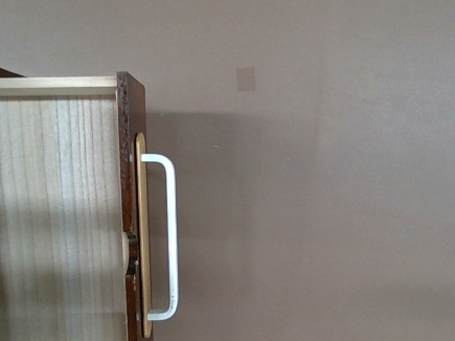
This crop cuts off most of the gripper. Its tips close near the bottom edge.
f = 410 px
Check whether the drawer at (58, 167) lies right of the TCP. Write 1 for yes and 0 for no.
0
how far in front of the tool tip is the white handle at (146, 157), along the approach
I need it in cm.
about 24.3 centimeters
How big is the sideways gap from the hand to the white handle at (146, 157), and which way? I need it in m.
left 0.058 meters
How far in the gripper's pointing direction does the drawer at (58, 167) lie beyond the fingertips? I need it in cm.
about 25.6 centimeters
